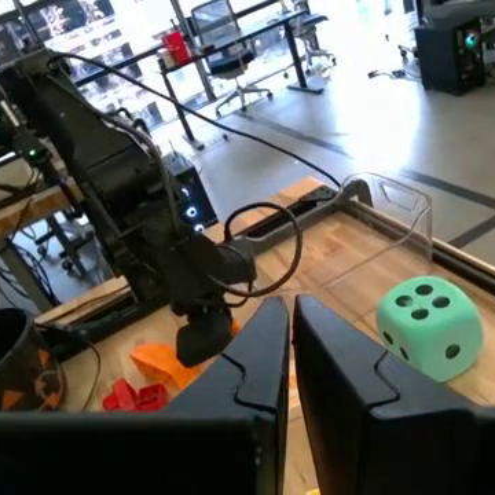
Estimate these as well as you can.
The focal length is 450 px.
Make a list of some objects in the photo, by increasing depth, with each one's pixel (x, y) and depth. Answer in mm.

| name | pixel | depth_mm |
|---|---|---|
| green foam dice | [428, 322] | 432 |
| red plastic object | [154, 398] | 555 |
| red plastic object | [123, 396] | 563 |
| black computer tower | [450, 51] | 3241 |
| red container | [173, 41] | 4278 |
| office chair | [215, 22] | 4661 |
| office chair | [305, 28] | 5082 |

